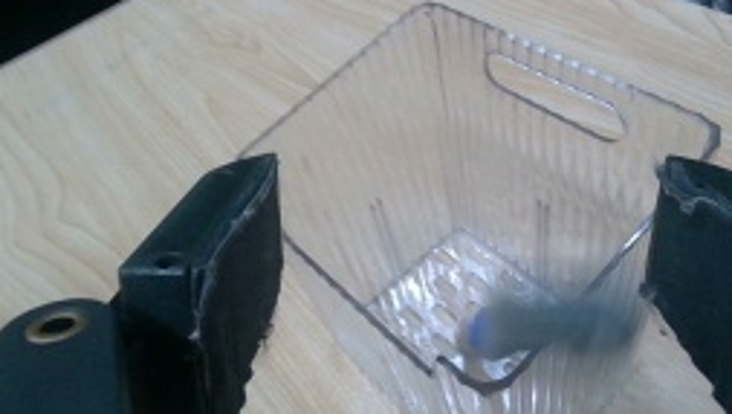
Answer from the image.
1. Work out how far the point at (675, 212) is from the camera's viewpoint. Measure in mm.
90 millimetres
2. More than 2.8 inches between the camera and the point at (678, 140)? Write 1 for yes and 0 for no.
1
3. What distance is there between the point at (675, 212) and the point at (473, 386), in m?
0.061 metres
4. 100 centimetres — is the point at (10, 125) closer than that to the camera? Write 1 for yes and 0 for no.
1
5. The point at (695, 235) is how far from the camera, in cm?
8.5 centimetres
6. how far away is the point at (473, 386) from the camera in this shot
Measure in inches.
5.2 inches
